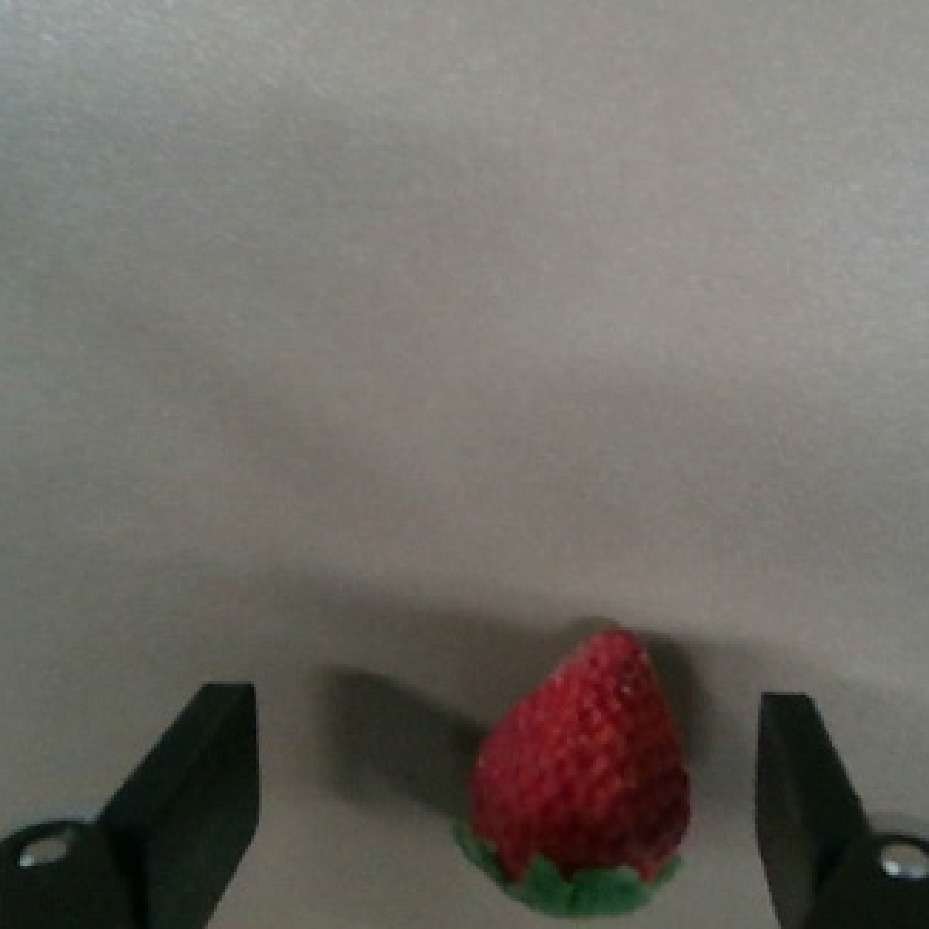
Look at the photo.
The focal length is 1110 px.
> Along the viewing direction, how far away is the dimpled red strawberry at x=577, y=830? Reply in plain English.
The dimpled red strawberry at x=577, y=830 appears at a camera distance of 13.9cm.
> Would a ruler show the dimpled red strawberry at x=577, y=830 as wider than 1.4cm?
yes
